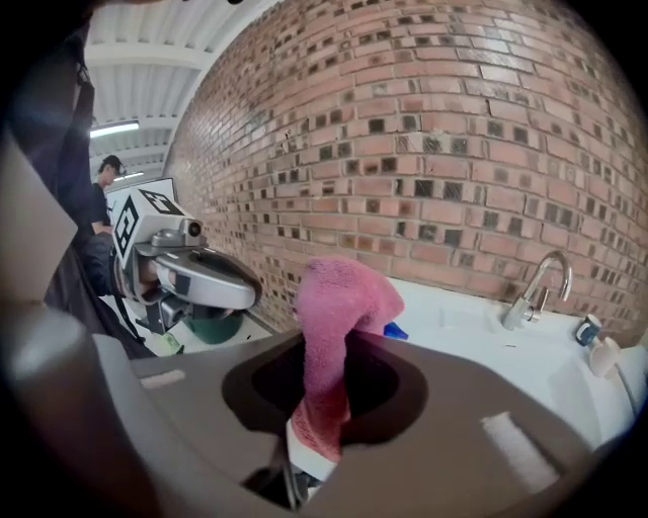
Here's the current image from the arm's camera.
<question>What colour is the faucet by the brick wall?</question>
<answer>Silver</answer>
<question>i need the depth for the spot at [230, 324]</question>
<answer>115.8 cm from the camera.</answer>
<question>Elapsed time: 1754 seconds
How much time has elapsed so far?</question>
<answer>So far, 1754 seconds have elapsed.</answer>
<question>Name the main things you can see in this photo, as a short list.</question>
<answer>Cloth, faucet, sink, brick wall, robot gripper, person in a cap</answer>
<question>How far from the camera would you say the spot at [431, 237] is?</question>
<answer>Approximately 38.3 cm.</answer>
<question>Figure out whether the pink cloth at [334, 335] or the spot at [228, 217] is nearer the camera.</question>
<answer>The pink cloth at [334, 335] is closer.</answer>
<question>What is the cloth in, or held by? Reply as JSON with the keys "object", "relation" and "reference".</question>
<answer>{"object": "cloth", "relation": "held in", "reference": "gripper"}</answer>
